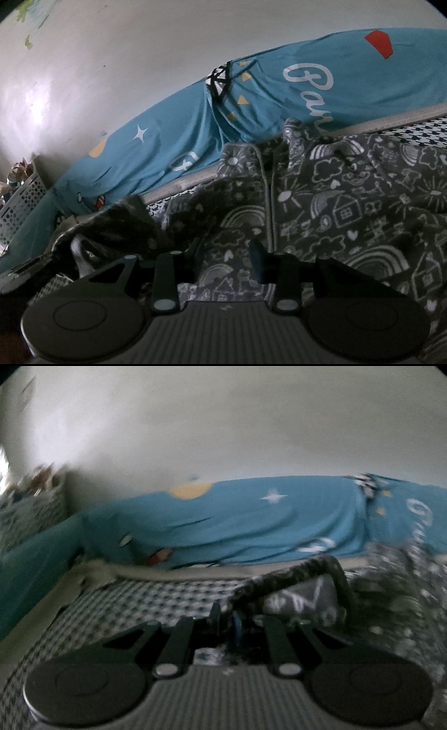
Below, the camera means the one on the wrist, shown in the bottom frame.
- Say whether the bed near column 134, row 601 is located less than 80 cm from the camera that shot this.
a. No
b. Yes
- b. Yes
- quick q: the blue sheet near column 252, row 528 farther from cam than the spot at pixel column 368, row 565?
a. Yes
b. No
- a. Yes
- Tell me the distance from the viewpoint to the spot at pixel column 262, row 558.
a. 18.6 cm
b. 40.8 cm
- b. 40.8 cm
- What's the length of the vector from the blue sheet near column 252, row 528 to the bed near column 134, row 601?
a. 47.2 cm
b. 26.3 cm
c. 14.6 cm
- b. 26.3 cm
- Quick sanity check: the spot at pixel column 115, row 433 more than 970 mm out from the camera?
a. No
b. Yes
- a. No
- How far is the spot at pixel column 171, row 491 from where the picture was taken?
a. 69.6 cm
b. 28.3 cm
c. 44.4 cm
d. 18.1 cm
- c. 44.4 cm
